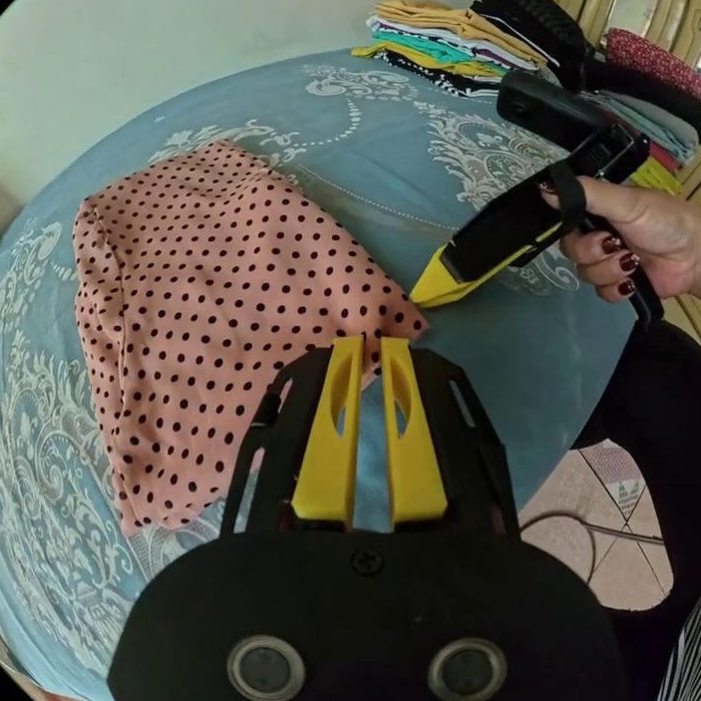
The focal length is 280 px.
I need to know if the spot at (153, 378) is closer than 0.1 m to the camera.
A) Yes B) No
B)
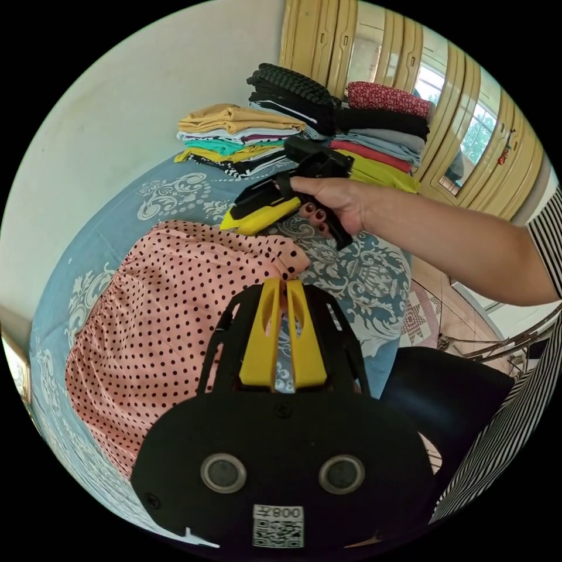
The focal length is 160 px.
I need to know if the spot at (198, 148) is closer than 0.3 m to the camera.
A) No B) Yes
A)
